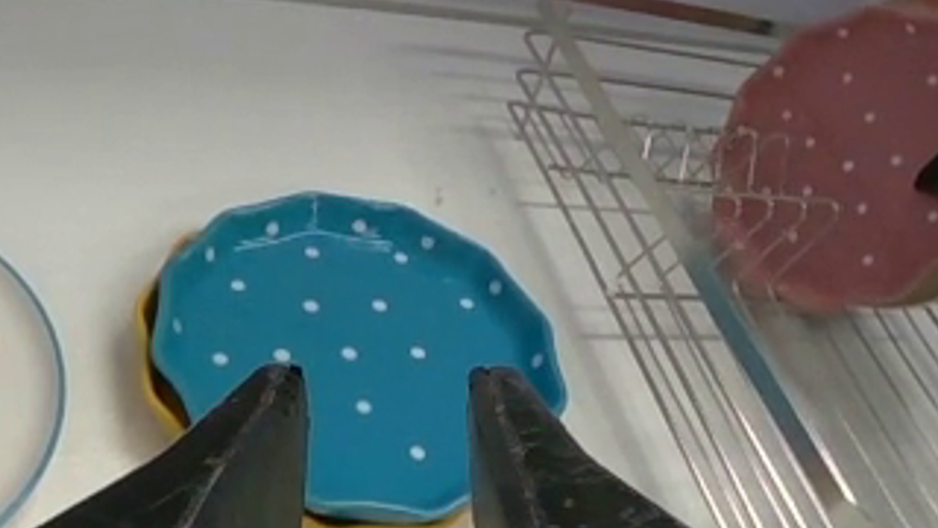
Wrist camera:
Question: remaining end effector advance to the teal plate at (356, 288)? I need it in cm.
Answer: Along where the gripper points, the separation between its tips and the teal plate at (356, 288) is 27.1 centimetres.

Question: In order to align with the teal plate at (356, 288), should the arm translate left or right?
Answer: To line up with the teal plate at (356, 288), the gripper must shift left.

